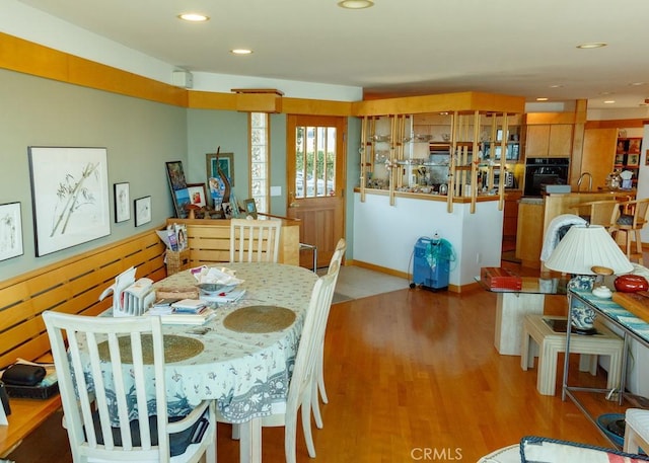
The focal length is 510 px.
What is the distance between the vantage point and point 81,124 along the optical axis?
11.3ft

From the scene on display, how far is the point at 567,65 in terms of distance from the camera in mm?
4777

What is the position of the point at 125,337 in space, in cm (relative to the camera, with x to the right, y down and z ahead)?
(-88, 47, 226)

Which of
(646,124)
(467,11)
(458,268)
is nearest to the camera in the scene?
(467,11)

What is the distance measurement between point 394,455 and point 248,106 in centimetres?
418

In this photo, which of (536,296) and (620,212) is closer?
(536,296)

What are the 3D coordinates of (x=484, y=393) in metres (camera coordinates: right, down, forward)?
(1.10, 1.11, 3.53)

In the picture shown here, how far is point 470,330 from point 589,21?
2.77 m

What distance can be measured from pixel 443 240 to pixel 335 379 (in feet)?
9.09

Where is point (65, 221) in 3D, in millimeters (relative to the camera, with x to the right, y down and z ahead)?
(-1641, -64, 3256)

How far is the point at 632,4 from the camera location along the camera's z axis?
2732 mm

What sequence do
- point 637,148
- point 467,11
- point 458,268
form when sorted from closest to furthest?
point 467,11
point 458,268
point 637,148

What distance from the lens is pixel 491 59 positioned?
14.6ft

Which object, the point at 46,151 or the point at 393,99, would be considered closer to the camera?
the point at 46,151

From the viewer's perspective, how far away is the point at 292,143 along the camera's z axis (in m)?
6.51

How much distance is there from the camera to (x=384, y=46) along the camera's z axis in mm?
3930

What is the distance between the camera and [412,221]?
643 centimetres

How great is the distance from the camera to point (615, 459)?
1241 mm

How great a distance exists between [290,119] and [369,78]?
1.14 m

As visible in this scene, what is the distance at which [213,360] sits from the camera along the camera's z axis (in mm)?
2090

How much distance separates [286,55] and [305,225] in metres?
2.80

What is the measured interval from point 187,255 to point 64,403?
301 centimetres

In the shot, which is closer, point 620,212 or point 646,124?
point 620,212
